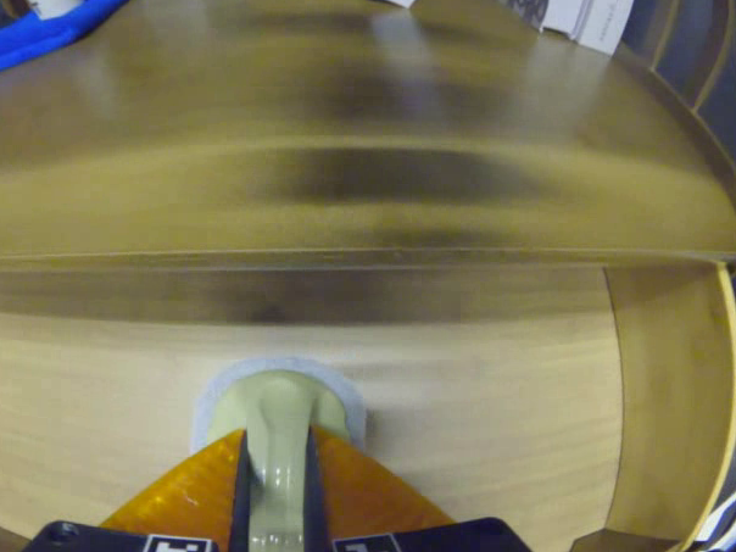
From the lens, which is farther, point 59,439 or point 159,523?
point 59,439

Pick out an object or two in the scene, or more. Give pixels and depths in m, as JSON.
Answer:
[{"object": "blue cloth", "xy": [34, 34], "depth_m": 0.145}, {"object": "wooden drawer", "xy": [71, 406], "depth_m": 0.171}, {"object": "countertop", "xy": [266, 113], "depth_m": 0.131}]

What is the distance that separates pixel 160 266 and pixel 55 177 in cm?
7.0

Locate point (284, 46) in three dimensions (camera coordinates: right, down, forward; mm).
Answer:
(-33, -128, 156)

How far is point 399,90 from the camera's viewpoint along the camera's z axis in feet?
0.470

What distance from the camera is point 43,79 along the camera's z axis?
0.472ft

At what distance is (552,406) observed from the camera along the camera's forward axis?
0.683ft

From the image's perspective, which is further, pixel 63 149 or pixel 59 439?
pixel 59 439

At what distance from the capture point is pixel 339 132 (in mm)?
129

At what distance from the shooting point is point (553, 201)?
125 millimetres

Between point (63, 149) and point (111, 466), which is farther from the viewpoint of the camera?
point (111, 466)

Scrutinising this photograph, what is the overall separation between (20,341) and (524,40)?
40.1cm

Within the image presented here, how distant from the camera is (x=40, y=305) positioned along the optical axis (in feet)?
0.636

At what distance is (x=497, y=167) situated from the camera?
129 mm

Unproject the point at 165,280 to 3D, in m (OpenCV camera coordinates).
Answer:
(-0.121, 0.003, 0.213)

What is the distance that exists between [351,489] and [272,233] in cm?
8.7

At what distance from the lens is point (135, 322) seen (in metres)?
0.200

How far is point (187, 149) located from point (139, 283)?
0.430ft
